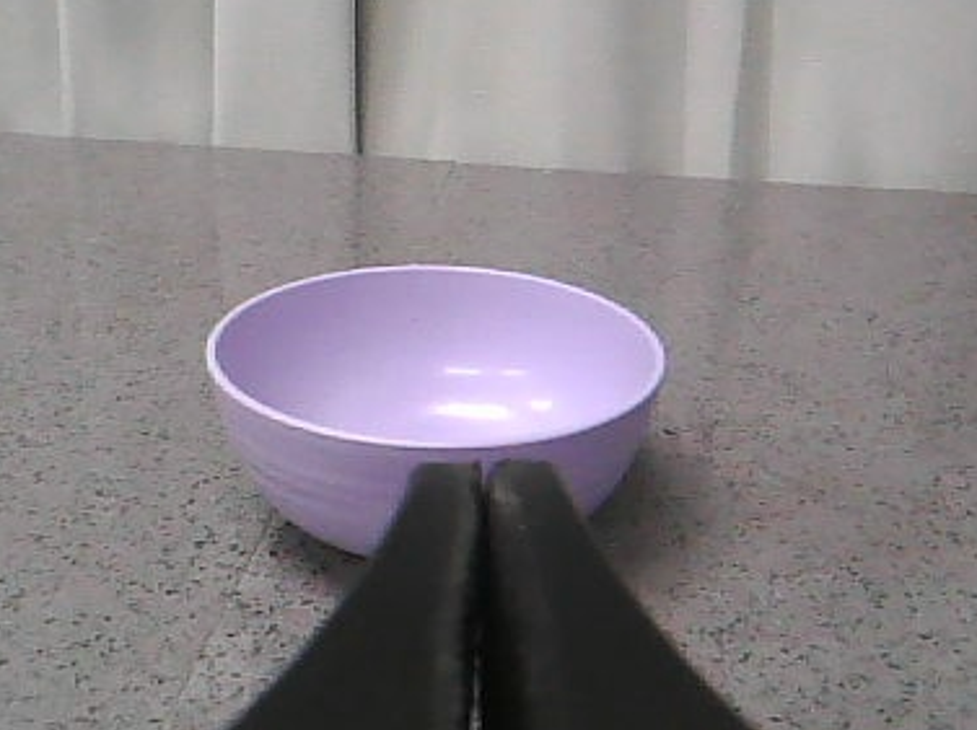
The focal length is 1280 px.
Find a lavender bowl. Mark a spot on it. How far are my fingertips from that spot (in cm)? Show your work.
Where the fingertips would meet: pixel (486, 555), depth ≈ 12.0 cm
Lavender bowl: pixel (361, 374), depth ≈ 42.2 cm
Ahead = object depth − fingertip depth = 42.2 − 12.0 = 30.2 cm
Right of the fingertips ≈ -4.1 cm
Down from the fingertips ≈ 1.6 cm
Distance = √(ahead² + right² + down²) = √(30.2² + (-4.1)² + 1.6²) = 30.5 cm
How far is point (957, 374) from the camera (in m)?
0.514
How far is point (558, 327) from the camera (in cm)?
42.0
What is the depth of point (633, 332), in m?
0.393
